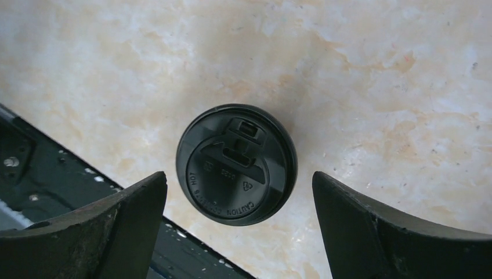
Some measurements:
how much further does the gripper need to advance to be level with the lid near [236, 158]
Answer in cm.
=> Approximately 2.0 centimetres
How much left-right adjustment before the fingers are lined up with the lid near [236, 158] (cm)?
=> Left 0.3 centimetres
